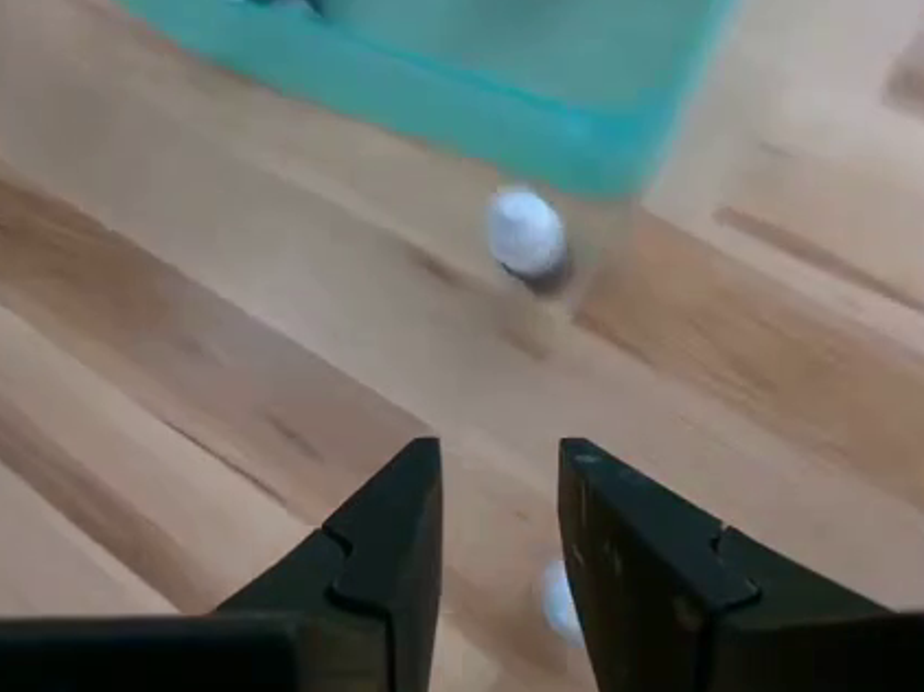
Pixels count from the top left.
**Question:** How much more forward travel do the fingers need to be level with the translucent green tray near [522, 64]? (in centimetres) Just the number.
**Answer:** 13.9

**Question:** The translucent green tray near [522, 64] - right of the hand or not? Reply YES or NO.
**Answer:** YES

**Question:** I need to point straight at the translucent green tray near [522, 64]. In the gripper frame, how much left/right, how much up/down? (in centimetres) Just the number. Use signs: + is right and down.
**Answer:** 1.5, -5.9

